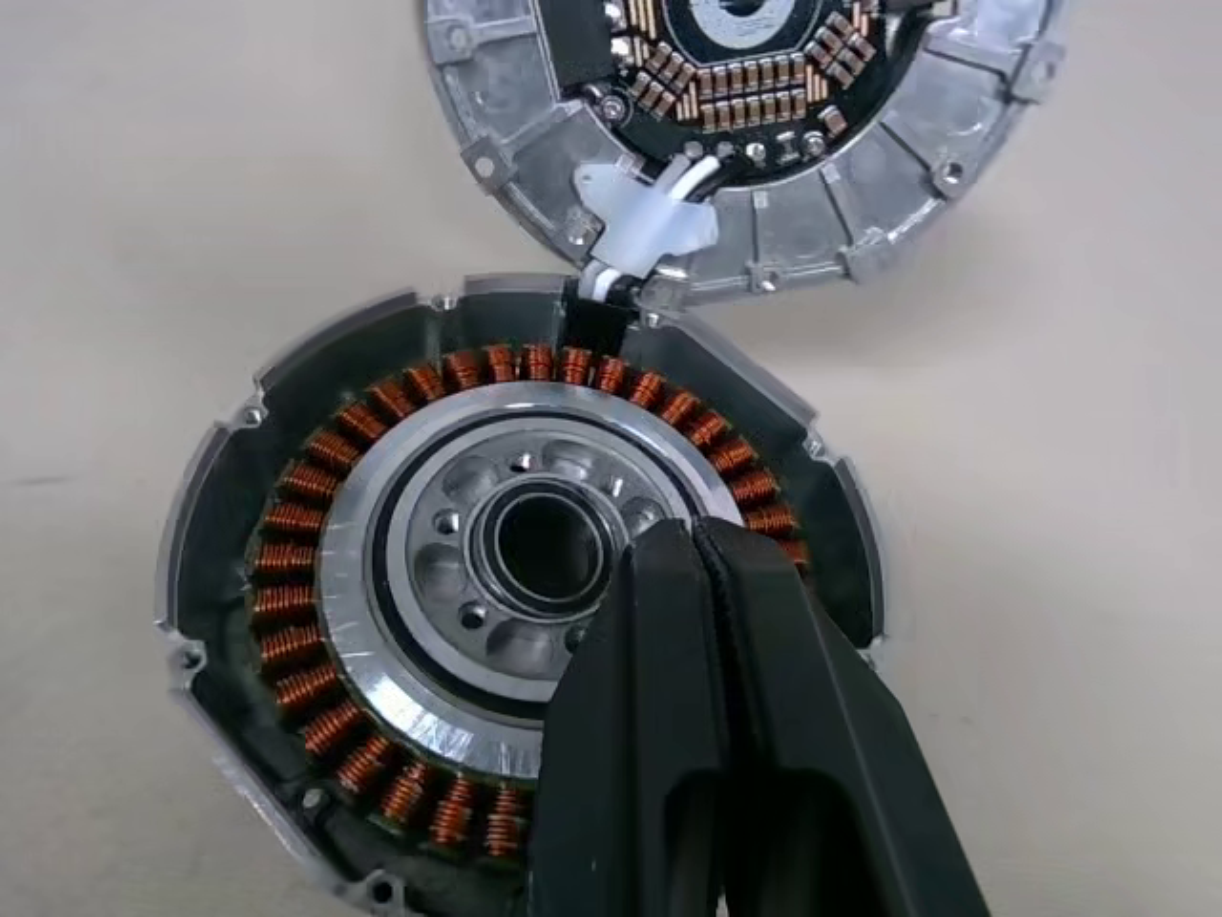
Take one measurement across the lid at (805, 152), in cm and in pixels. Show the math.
Physical size ≈ 8.0 cm
Edge pixels: (463, 152), (993, 152)
Size in pixels = 993 − 463 = 530 px
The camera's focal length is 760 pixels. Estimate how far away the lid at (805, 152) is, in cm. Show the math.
Distance = focal length × physical size ÷ size in pixels = 760 × 8.0 ÷ 530 = 11.5 cm
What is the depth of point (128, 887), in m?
0.095
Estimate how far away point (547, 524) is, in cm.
10.7
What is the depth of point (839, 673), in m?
0.065
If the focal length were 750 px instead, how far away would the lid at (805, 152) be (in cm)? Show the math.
Distance = focal length × physical size ÷ size in pixels = 750 × 8.0 ÷ 530 = 11.3 cm
